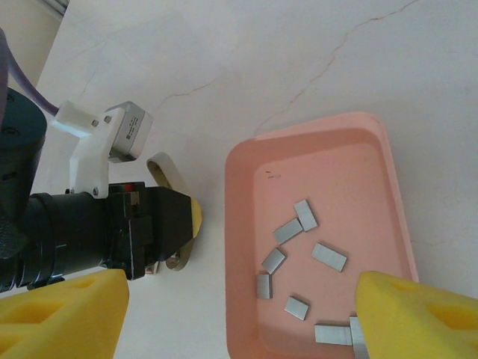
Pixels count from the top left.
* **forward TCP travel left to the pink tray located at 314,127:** 16cm
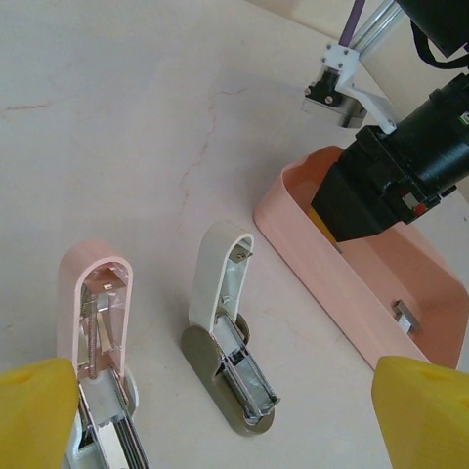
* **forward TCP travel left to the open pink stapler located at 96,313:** 4cm
